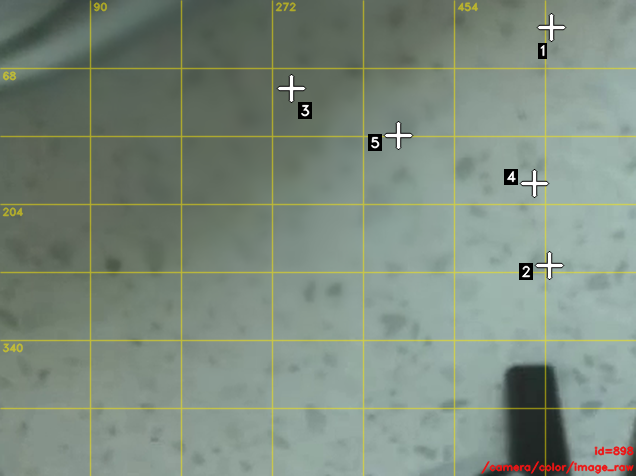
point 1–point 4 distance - 2.2 cm
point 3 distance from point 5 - 1.6 cm
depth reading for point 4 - 15.2 cm
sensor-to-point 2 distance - 15.7 cm
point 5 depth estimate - 15.2 cm
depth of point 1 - 14.3 cm
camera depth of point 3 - 15.2 cm
